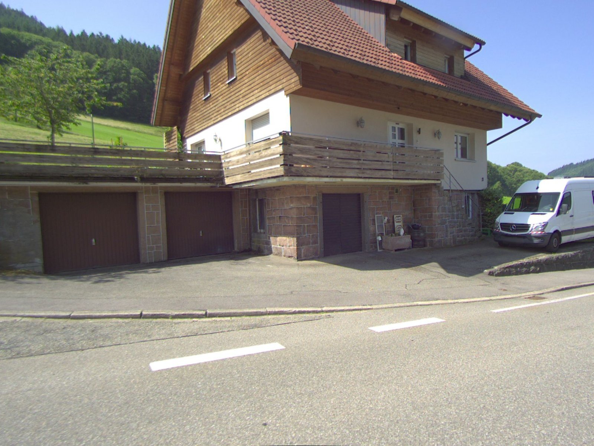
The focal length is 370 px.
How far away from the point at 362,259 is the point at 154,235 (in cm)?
651

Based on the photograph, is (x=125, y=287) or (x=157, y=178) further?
(x=157, y=178)

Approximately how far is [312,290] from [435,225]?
27.8 feet

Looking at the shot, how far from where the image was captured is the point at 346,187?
12429 mm

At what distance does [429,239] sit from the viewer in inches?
550

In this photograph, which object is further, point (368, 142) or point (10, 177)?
point (368, 142)

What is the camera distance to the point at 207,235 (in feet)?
42.1

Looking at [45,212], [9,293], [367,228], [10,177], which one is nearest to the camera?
[9,293]

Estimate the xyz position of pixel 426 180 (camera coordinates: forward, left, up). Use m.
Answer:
(13.87, -4.95, 1.55)

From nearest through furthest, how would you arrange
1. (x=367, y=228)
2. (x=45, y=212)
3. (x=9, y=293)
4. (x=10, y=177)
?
(x=9, y=293) < (x=10, y=177) < (x=45, y=212) < (x=367, y=228)

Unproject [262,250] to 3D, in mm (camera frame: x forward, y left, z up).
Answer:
(12658, 1198, -922)

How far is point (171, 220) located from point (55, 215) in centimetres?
316

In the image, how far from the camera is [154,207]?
38.0 ft

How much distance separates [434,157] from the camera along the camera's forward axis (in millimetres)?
13263

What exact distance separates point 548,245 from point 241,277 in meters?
11.1

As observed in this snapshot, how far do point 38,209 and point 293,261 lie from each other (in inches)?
279

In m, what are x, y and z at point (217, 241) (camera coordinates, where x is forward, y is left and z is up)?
(13.08, 2.83, -0.63)

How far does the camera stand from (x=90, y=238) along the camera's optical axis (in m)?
10.8

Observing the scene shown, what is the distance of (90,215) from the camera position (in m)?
10.8

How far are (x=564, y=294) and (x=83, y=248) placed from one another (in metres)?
12.5

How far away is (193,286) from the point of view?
744 cm

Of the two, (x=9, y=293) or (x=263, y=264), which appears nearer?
(x=9, y=293)

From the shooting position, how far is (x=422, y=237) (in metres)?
14.2
